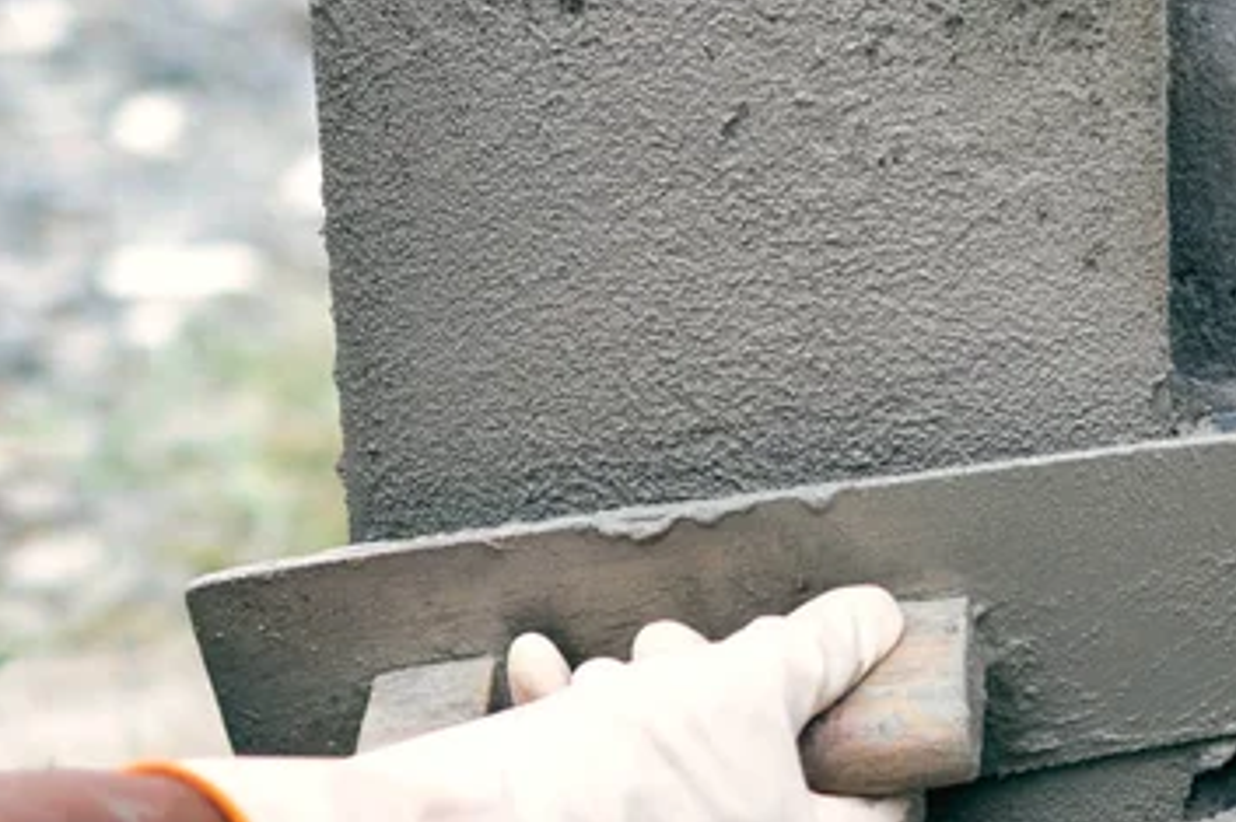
Query: From this vantage point, how far off is the wooden trowel handle at (842, 746)? (in centimeters) Write numbers in words.
Result: ninety-one centimetres
Query: Depth estimate for the metal plastering trowel at (968, 561), please. (in centimeters) Write numbers in words.
Result: ninety-three centimetres
Query: Let me check the distance from the wooden trowel handle at (842, 746) to the metal plastering trowel at (968, 561). (in centimeters) Write numbers in words.
Result: six centimetres
Query: Distance of point (747, 487) relative to point (681, 813)? (in centimeters) Write numbers in words.
Result: fourteen centimetres
Query: Depth estimate for point (681, 813), please. (in centimeters) Write numbers in words.
Result: eighty-six centimetres
Query: Say the depth of point (747, 487). (in centimeters) Write numbers in words.
Result: ninety-seven centimetres
Query: Q: distance between point (523, 390) and point (250, 680)? (in centimeters) Write numbers in words.
Result: ten centimetres
